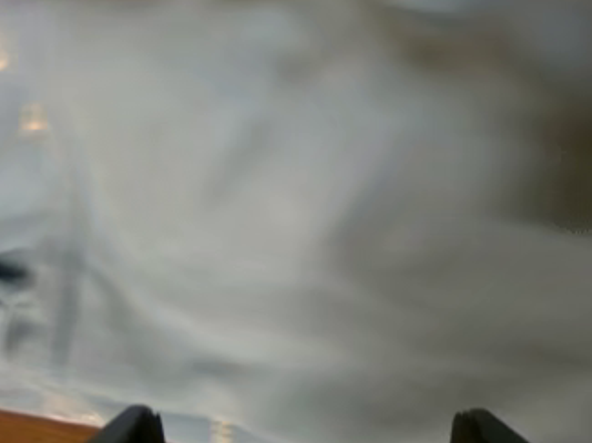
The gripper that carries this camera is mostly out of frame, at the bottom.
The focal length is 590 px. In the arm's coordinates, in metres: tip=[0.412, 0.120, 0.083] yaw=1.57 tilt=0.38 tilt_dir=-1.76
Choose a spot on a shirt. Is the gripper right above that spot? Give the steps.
Shirt: at (363, 170)
Spot straight below the gripper: (417, 241)
Offset right in the image ≈ -0.017 m
Offset up in the image ≈ 0.019 m
Image right, in the arm's axes = (cos(yaw), sin(yaw)) = (cos(1.57), sin(1.57)) = (0.001, 1.000)
Image up, in the arm's axes = (-sin(yaw), cos(yaw)) = (-1.000, 0.001)
Move = offset right × image right + offset up × image up = -0.017 × (0.001, 1.000) + 0.019 × (-1.000, 0.001) = (-0.019, -0.017) m
New position = tip + move = (0.412, 0.120) + (-0.019, -0.017) = (0.393, 0.103) m
Length of the move = √((-0.019)² + (-0.017)²) = 0.025 m
Lined up (within 0.02 m)? 0.025 ≥ 0.02, so no
